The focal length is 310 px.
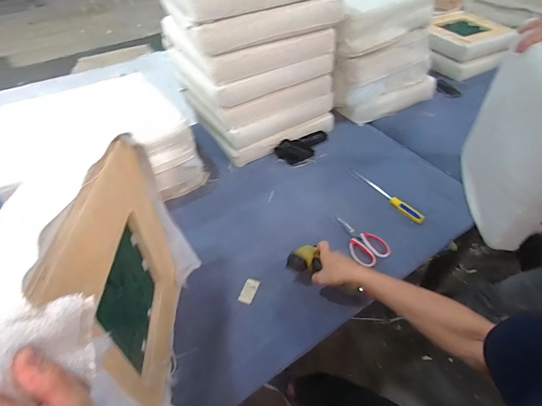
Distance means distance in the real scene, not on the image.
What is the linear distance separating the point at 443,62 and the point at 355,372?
1.552 meters

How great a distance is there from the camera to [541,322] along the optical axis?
1.021ft

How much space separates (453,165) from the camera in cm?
102.7

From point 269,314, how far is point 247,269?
17.4 cm

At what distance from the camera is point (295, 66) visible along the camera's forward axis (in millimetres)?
992

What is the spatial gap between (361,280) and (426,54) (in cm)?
121.6

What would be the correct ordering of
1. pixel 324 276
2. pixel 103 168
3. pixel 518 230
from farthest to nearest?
pixel 518 230 > pixel 324 276 > pixel 103 168

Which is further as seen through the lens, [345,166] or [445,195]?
[345,166]

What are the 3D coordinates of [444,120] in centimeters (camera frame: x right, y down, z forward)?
(70.2, -33.5, 117.2)

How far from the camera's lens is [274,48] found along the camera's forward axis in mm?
898

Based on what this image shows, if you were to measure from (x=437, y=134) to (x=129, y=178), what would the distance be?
109.2cm

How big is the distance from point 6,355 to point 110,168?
27.8 centimetres

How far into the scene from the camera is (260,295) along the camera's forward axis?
29.90 inches

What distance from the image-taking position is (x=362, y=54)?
1.076 metres

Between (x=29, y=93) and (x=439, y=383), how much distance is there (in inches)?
106.47

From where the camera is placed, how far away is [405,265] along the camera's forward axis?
0.798 metres

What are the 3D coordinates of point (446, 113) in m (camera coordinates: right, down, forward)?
(0.727, -0.371, 1.202)

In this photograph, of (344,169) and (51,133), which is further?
(344,169)

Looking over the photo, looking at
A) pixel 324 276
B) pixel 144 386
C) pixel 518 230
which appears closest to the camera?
pixel 144 386

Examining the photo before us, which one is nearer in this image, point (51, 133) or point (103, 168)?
point (103, 168)

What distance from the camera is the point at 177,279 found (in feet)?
2.535

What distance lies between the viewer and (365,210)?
91.0 centimetres

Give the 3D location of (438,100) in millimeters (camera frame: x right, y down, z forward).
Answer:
(740, -454, 1283)
